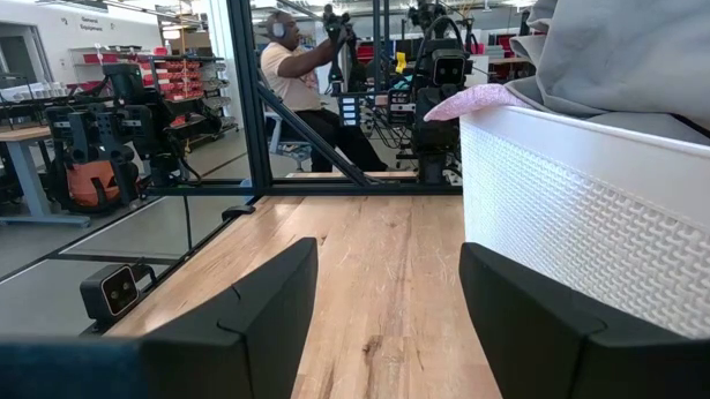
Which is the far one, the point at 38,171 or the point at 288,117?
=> The point at 38,171
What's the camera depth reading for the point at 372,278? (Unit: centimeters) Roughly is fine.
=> 48 centimetres
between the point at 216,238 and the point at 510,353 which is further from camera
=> The point at 216,238
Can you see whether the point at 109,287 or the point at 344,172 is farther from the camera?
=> The point at 344,172
